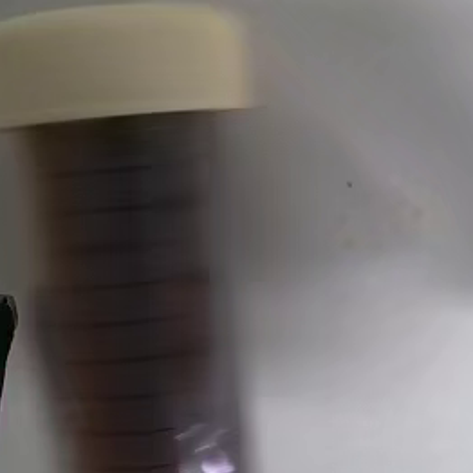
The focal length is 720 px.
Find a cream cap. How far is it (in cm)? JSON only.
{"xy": [143, 58], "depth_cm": 8.0}
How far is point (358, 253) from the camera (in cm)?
10.8
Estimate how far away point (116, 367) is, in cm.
8.6
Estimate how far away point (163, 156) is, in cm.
8.6
